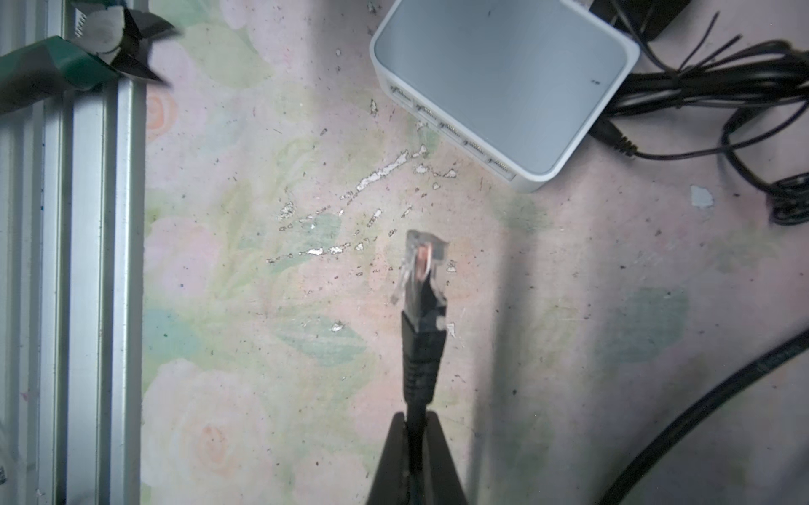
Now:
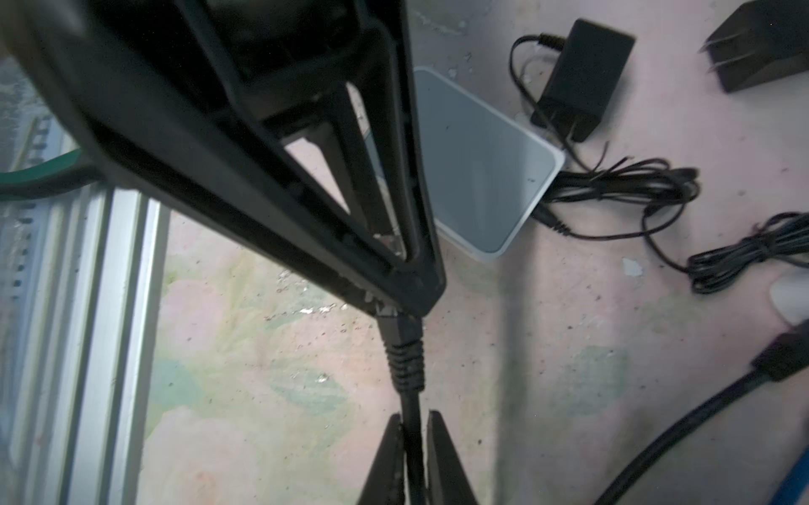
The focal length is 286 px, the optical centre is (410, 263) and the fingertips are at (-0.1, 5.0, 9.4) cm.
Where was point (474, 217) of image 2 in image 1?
[521, 131]
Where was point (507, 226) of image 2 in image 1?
[562, 142]
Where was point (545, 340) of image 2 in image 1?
[593, 281]
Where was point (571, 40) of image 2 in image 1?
out of view
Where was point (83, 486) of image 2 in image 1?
[81, 442]
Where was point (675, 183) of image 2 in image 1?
[797, 70]
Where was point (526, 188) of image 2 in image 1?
[589, 92]
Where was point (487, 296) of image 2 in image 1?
[527, 231]
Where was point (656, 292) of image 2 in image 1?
[727, 225]
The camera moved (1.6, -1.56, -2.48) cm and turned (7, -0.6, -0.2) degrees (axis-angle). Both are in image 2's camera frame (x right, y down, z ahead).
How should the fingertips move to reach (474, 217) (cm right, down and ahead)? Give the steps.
Same point in image 1: (521, 131)
Lens distortion: small
Corrected for the turn = (521, 131) rotated by (-7, 0.6, 0.2) degrees = (520, 171)
Shift in x = 520 - 474 = 46 px
Pixels from centre = 520 - 410 = 110 px
Depth = (focal length * move right - pixels from centre * move ahead) / shift = (286 * 1.6 - 110 * (-2.48)) / 46 = (457.6 - (-272.8)) / 46 = 730.4 / 46 = 15.9 cm
Right of the camera: about 3.5 cm
Down from the camera: about -2.4 cm
From the fingertips = (right, down, depth) - fingertips = (3.5, -2.4, 15.9) - (-0.1, 5.0, 9.4) = (3.6, -7.4, 6.5) cm
Would the fingertips close on that exact spot? no
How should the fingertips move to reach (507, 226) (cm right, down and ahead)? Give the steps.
Same point in image 1: (562, 142)
Lens distortion: small
Corrected for the turn = (562, 142) rotated by (-7, 0.6, 0.2) degrees = (560, 181)
Shift in x = 560 - 507 = 53 px
Pixels from centre = 560 - 410 = 150 px
Depth = (focal length * move right - pixels from centre * move ahead) / shift = (286 * 1.6 - 150 * (-2.48)) / 53 = (457.6 - (-372)) / 53 = 829.6 / 53 = 15.7 cm
Right of the camera = (x - centre x) * depth / focal length = (507 - 410) * 15.7 / 286 = 5.3 cm
Down from the camera = (y - centre y) * depth / focal length = (226 - 263) * 15.7 / 286 = -2.0 cm
From the fingertips = (right, down, depth) - fingertips = (5.3, -2.0, 15.7) - (-0.1, 5.0, 9.4) = (5.4, -7.0, 6.3) cm
Would the fingertips close on that exact spot? no
